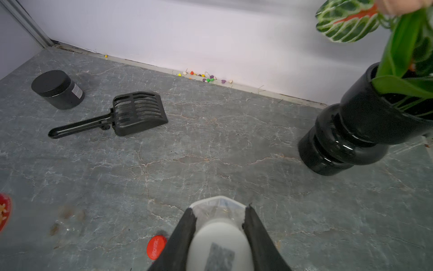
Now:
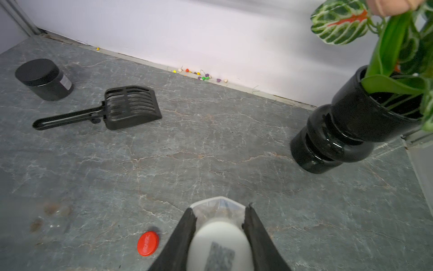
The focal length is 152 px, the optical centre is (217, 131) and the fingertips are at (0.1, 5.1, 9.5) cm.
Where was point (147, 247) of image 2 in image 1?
[156, 251]
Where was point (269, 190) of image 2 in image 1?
[277, 193]
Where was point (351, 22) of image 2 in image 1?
[359, 18]
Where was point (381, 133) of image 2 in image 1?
[395, 135]
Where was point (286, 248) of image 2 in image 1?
[295, 253]
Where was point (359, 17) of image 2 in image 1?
[369, 12]
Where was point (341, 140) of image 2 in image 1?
[351, 142]
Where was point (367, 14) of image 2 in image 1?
[377, 9]
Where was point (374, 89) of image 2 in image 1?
[386, 89]
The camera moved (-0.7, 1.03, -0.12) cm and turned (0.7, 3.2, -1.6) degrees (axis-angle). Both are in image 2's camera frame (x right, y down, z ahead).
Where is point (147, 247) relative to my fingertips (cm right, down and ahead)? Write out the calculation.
Match in image 1: (156, 251)
Lens distortion: small
Corrected for the turn = (156, 251) rotated by (-0.7, -3.2, 1.6) degrees = (142, 255)
Disparity in y = 255 - 247 = 8 px, too small to triangulate
Estimated depth: about 22.9 cm
Right of the camera: about -10.7 cm
Down from the camera: about 16.3 cm
From the fingertips = (right, down, depth) - fingertips = (-10.7, 16.3, 22.9) - (0.1, 5.1, 9.5) = (-10.8, 11.2, 13.4) cm
Between the fingers? no
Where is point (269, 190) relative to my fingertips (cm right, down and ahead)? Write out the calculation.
Match in image 1: (277, 193)
Lens distortion: small
Corrected for the turn = (277, 193) rotated by (-0.7, -3.2, 1.6) degrees = (266, 195)
Disparity in y = 195 - 190 = 5 px, too small to triangulate
Estimated depth: about 29.2 cm
Right of the camera: about 10.0 cm
Down from the camera: about 10.6 cm
From the fingertips = (right, down, depth) - fingertips = (10.0, 10.6, 29.2) - (0.1, 5.1, 9.5) = (9.9, 5.5, 19.7) cm
Between the fingers? no
